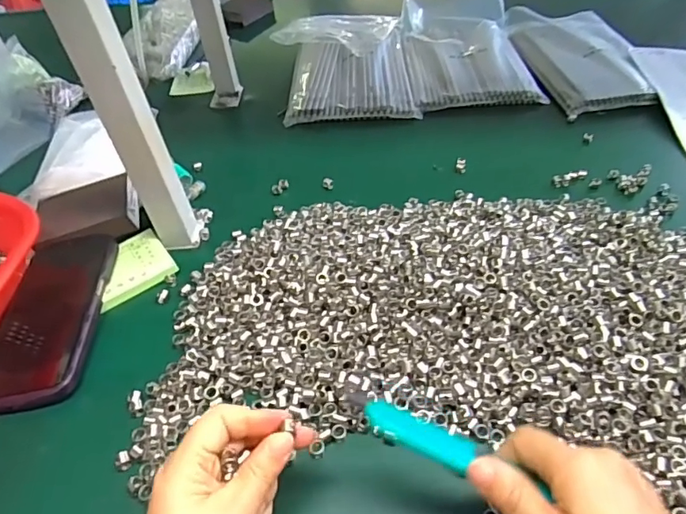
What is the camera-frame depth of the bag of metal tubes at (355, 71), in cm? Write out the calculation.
Edges: (285, 111), (422, 111)
True span across the line of sight ≈ 21.5 cm
Apparent span = 422 - 285 = 137 px
Focal length ≈ 490 px
Depth = focal length · true span / apparent span = 490 · 21.5 / 137 = 76.9 cm
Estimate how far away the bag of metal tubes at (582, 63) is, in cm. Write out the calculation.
Edges: (506, 11), (655, 103)
True span across the line of sight ≈ 27.5 cm
Apparent span = √((655 - 506)² + (103 - 11)²) = 175 px
Depth = focal length · true span / apparent span = 490 · 27.5 / 175 = 77.0 cm
